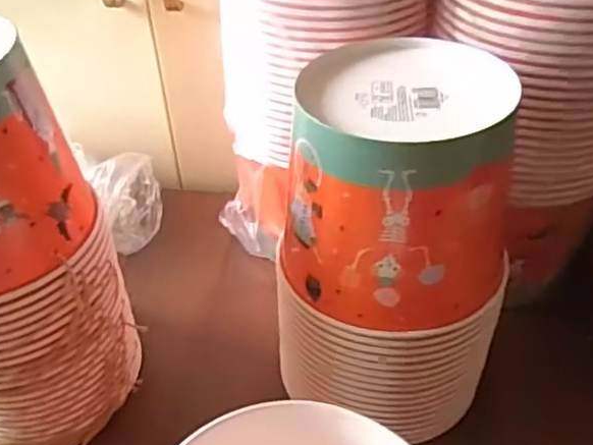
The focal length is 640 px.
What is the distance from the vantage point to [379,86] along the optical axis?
421 mm

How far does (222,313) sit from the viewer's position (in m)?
0.615

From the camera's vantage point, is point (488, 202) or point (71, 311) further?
point (71, 311)

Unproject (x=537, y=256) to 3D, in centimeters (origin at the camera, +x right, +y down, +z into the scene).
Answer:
(20.4, 3.1, 56.6)

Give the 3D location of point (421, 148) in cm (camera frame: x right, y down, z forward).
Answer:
(6.6, -3.8, 35.7)

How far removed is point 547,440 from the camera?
0.500 metres

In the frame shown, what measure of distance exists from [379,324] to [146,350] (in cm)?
25.2

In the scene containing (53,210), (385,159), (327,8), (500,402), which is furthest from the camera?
(500,402)

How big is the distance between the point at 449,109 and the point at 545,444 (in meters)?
0.279

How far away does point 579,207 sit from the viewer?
1.823 ft

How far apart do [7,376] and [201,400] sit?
166mm

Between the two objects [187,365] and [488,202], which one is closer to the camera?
[488,202]

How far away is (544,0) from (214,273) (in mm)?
389

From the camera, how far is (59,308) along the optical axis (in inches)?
16.96

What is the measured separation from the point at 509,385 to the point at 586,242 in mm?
145

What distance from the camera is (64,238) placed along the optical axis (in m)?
0.426

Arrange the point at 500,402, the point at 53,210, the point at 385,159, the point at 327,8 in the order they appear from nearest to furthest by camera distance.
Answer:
the point at 385,159 → the point at 53,210 → the point at 327,8 → the point at 500,402

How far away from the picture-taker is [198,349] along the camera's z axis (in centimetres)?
57.6

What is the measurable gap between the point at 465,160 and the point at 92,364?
1.011 feet

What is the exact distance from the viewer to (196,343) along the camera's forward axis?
1.905 feet

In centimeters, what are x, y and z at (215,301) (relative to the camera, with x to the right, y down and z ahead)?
(-8.2, 8.1, 62.8)

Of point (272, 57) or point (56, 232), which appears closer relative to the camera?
point (56, 232)

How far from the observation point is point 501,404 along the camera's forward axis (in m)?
0.526
